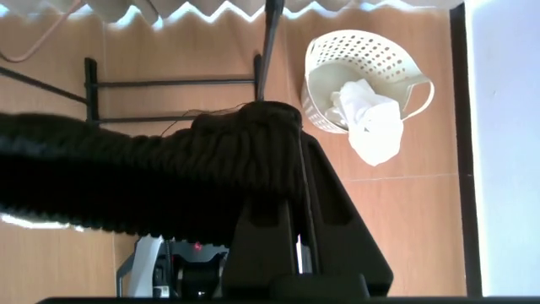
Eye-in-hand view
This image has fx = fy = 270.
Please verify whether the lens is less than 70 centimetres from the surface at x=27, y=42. no
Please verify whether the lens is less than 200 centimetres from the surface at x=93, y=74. yes
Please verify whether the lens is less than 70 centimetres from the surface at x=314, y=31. no
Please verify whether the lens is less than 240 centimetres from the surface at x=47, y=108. yes
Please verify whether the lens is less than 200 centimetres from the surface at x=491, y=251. yes
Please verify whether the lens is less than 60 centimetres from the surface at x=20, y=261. no
